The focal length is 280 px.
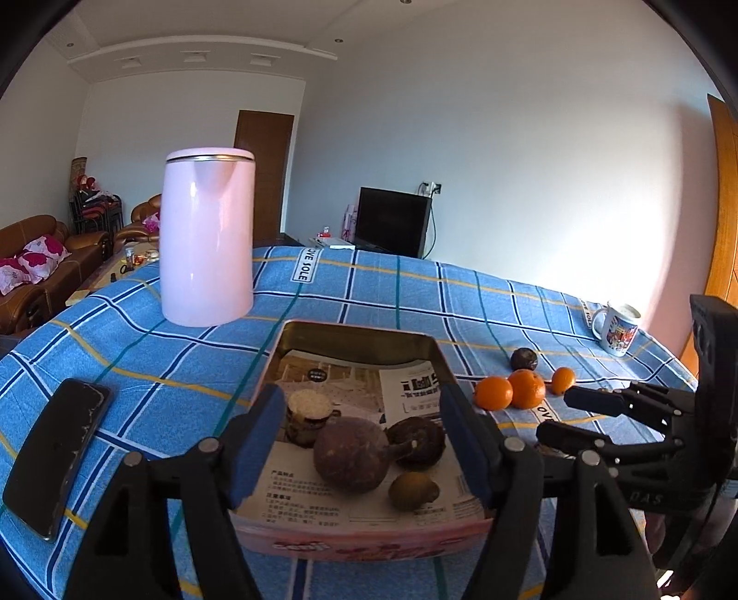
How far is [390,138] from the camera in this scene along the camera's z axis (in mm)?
1986

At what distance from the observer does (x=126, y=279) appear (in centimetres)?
31.4

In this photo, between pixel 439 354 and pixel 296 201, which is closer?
pixel 439 354

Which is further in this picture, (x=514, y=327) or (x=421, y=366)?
(x=514, y=327)

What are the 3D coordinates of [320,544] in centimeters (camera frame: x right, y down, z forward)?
(-1.8, 10.4, 9.6)

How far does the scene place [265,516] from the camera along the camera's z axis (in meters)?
0.128

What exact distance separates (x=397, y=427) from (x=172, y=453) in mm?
162

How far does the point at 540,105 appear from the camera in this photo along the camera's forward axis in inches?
37.10

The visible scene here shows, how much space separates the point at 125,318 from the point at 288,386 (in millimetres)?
239

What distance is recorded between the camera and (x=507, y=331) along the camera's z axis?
1.390ft

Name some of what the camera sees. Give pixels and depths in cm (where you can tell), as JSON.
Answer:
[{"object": "shrivelled brown fruit", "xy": [421, 440], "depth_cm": 17.7}, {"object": "dark phone", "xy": [57, 455]}, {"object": "blue checked table", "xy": [138, 356], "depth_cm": 23.0}, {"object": "large dark round fruit", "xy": [350, 455], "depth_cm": 13.9}, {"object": "small greenish-brown fruit", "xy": [413, 492], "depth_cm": 14.5}, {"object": "pink tin", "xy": [360, 538], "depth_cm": 9.6}]

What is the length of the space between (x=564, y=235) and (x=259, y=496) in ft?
4.838

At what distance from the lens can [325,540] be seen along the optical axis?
9.5 centimetres

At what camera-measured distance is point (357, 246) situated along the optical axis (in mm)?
2234

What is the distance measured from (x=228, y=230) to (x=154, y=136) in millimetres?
4167

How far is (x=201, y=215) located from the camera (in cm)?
26.3

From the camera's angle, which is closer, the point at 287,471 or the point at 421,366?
the point at 287,471

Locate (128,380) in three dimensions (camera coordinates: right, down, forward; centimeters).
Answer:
(-22.1, 6.1, 19.5)
